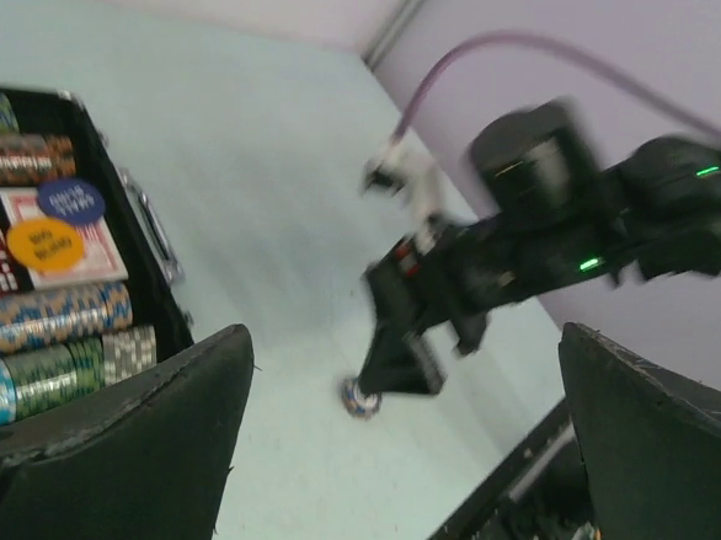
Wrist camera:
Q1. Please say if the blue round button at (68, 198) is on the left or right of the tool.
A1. left

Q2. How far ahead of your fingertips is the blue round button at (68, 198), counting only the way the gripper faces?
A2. 23.5 centimetres

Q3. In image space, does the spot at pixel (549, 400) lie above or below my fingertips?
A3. below

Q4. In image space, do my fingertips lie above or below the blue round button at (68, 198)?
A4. below

